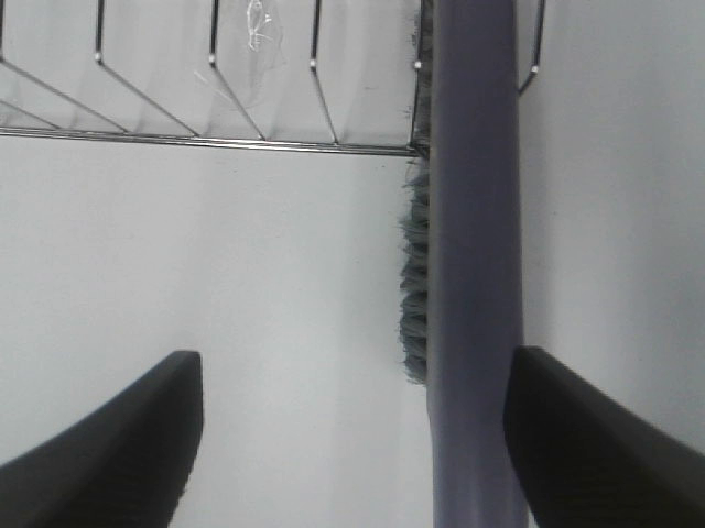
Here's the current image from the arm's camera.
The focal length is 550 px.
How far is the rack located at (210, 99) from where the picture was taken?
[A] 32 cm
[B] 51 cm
[A]

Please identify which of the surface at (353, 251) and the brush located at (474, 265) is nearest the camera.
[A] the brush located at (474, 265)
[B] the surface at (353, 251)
[A]

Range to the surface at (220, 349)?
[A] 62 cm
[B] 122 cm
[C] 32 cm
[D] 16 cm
[C]

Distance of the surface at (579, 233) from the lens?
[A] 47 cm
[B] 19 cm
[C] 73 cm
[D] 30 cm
[D]

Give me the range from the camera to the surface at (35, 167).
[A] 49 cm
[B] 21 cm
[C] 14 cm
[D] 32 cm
[D]

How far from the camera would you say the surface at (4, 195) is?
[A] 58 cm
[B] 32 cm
[B]

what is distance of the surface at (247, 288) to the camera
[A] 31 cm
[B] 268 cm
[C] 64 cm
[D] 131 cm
[A]

